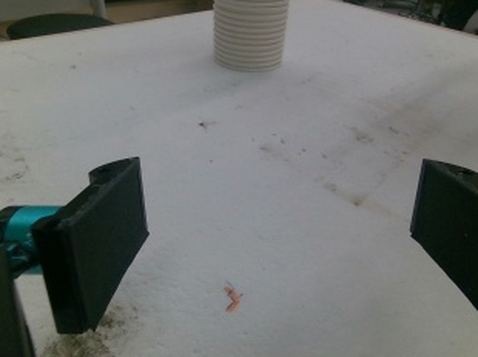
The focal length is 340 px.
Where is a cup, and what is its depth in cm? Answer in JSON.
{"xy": [252, 8], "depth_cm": 29.3}
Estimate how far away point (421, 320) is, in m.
0.14
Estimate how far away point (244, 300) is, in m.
0.14
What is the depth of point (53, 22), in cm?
103.1
